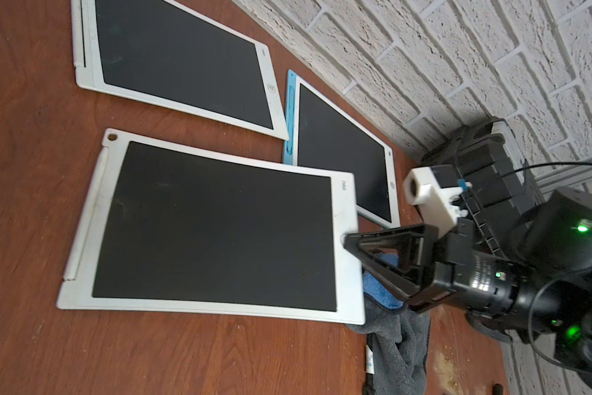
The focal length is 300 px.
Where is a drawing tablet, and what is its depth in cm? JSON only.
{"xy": [154, 54], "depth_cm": 34.1}
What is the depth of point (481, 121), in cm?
65.4
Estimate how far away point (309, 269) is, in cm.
30.1
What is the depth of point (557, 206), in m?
0.26
